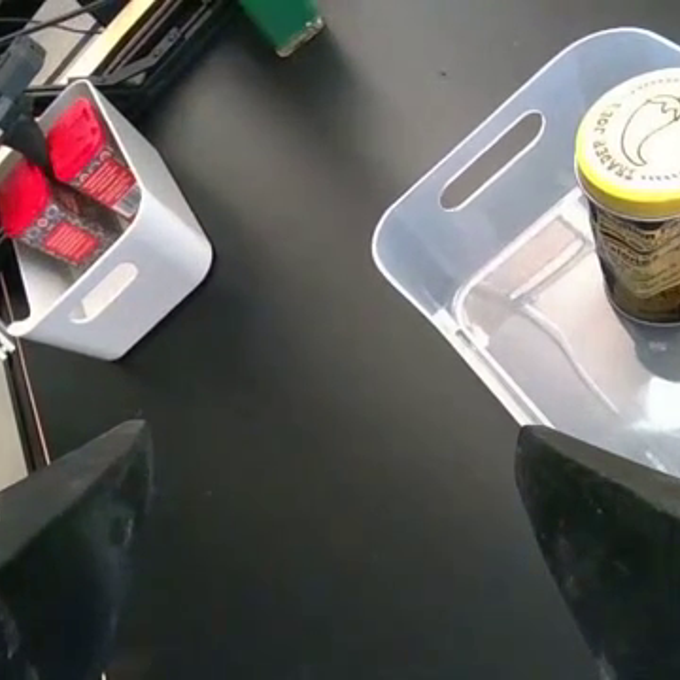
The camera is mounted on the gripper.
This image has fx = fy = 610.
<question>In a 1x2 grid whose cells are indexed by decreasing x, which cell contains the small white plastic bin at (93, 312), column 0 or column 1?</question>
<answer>column 1</answer>
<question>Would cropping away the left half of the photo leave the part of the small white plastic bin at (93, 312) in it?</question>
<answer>no</answer>
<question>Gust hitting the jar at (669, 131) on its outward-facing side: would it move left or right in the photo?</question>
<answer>left</answer>
